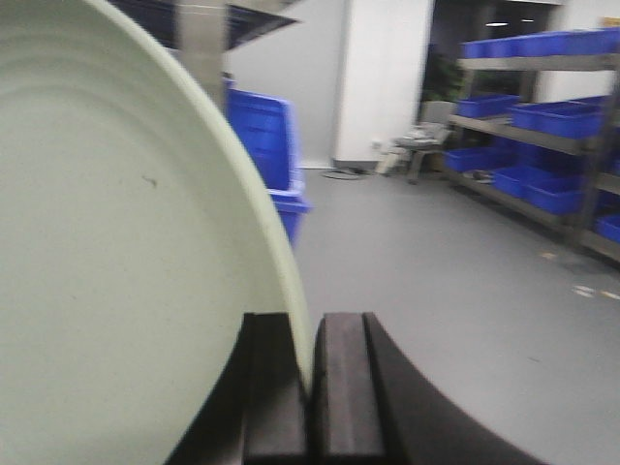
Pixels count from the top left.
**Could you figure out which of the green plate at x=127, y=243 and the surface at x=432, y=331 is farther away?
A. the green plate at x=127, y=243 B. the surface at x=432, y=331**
B. the surface at x=432, y=331

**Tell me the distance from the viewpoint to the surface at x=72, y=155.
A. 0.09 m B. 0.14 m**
B. 0.14 m

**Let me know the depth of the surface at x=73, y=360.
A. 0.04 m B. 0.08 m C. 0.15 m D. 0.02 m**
C. 0.15 m

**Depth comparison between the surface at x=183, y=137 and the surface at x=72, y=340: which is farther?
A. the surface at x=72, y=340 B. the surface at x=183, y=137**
A. the surface at x=72, y=340

